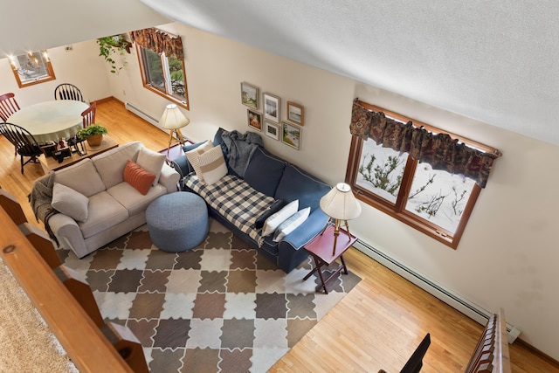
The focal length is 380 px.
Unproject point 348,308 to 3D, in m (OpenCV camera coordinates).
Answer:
(0.75, 1.33, 4.15)

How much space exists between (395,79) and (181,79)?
15.5 feet

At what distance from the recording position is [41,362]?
2.11 feet

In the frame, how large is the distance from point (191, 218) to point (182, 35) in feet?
9.27

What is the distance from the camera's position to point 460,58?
4.92 feet

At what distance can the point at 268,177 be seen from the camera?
16.4 feet

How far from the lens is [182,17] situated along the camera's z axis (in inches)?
167

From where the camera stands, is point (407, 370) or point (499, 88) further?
point (407, 370)

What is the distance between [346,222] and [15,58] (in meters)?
6.73

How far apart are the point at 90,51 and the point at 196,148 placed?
4.12m

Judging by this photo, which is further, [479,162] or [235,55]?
[235,55]

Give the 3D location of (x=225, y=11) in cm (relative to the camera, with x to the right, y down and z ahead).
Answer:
(-39, -127, 279)

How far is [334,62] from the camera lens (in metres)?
2.88

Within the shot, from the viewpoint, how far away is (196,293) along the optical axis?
4254 mm

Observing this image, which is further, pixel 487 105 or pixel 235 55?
pixel 235 55

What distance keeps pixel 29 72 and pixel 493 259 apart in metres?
8.13

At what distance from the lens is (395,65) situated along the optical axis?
209cm

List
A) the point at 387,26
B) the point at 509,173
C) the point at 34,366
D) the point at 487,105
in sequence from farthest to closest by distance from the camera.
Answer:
the point at 509,173 > the point at 487,105 > the point at 387,26 > the point at 34,366

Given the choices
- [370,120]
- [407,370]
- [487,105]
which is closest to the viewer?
[487,105]

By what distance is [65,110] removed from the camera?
6164mm

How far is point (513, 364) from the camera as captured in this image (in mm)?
3639

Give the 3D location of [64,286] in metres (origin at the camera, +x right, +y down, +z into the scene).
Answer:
(-0.39, 0.18, 0.69)

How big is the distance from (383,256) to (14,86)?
708cm
